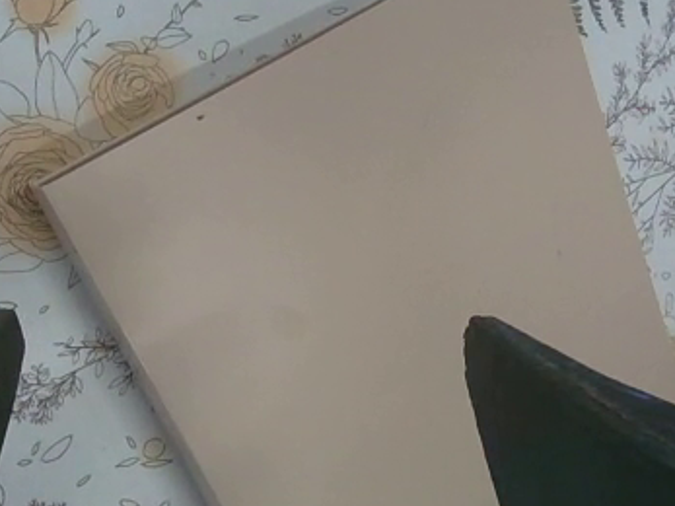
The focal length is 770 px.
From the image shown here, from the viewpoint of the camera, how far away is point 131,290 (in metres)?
0.217

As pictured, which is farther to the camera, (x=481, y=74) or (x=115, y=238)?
(x=481, y=74)

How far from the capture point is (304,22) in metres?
0.263

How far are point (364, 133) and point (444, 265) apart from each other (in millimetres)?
63

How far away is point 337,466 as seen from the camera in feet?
0.884

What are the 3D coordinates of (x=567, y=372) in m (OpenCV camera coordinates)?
(0.033, 0.017, 0.115)

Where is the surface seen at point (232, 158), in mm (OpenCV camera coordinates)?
(-32, -29, 232)

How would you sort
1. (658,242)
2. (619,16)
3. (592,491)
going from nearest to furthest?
(592,491), (619,16), (658,242)

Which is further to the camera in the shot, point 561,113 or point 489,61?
point 561,113

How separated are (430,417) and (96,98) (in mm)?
169

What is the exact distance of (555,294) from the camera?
33.4 cm

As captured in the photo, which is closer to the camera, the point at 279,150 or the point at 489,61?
the point at 279,150

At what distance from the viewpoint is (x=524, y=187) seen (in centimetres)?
31.5

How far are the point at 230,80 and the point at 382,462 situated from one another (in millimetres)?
146

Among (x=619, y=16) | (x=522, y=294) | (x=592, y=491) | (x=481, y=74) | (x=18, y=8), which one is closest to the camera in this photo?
(x=592, y=491)

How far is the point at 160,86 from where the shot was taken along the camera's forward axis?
236 mm

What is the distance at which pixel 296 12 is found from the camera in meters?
0.261

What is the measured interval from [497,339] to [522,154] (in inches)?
7.41

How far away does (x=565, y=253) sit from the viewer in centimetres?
33.6

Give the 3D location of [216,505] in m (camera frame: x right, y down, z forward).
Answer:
(-0.039, 0.081, 0.244)

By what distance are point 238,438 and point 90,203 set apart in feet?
0.295

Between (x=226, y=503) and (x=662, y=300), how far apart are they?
250 mm

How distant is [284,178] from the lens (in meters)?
0.244
